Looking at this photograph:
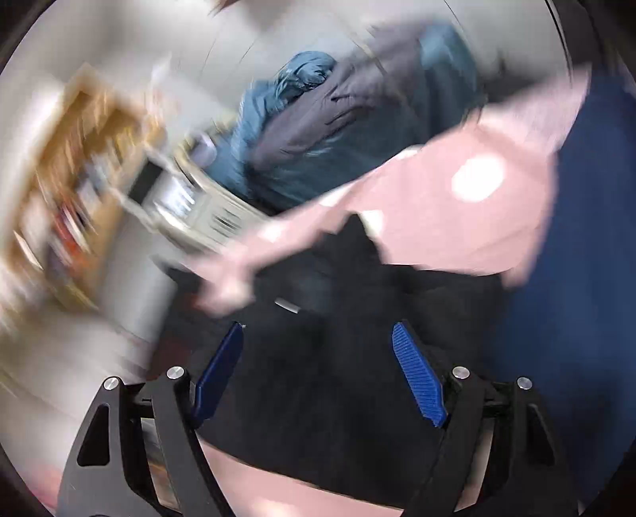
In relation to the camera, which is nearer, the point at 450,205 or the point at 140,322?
the point at 450,205

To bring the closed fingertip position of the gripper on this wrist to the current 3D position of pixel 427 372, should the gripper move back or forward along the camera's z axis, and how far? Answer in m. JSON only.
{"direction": "back", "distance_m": 0.054}

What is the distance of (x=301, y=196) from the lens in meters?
1.50

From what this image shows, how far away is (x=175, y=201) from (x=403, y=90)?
47.73 inches

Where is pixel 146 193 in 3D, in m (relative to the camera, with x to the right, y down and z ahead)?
(-1.014, -0.378, 1.170)

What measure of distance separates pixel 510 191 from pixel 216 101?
2853 millimetres

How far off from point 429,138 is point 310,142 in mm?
483

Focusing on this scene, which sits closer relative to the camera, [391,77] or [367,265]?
[367,265]

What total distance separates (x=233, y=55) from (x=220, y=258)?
1.75 m

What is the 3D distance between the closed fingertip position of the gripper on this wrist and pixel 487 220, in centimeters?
24.9

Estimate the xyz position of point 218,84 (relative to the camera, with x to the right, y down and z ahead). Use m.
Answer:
(-0.973, -1.720, 1.854)

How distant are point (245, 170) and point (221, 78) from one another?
1271 mm

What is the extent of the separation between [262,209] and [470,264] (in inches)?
58.81

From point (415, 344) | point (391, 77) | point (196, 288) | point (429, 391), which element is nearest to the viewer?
point (429, 391)

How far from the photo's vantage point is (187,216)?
1.19 m

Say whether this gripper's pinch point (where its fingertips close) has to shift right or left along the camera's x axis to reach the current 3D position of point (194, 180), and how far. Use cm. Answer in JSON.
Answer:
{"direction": "left", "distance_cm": 67.0}

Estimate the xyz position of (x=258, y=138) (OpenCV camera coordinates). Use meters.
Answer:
(-0.368, -0.759, 1.402)

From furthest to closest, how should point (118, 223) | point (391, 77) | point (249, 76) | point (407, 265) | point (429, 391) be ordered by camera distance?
1. point (249, 76)
2. point (118, 223)
3. point (391, 77)
4. point (407, 265)
5. point (429, 391)

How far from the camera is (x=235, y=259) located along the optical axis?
2.365 feet

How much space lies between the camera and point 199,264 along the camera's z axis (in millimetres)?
971

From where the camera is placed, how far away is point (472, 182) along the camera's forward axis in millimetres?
274

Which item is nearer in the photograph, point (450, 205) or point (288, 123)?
point (450, 205)

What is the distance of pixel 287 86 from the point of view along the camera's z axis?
119.3 centimetres

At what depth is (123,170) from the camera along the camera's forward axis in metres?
1.10

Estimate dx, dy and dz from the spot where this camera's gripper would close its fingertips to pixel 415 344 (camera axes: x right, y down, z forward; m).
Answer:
(0.041, 0.000, -0.037)

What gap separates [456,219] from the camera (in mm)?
278

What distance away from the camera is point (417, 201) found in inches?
13.44
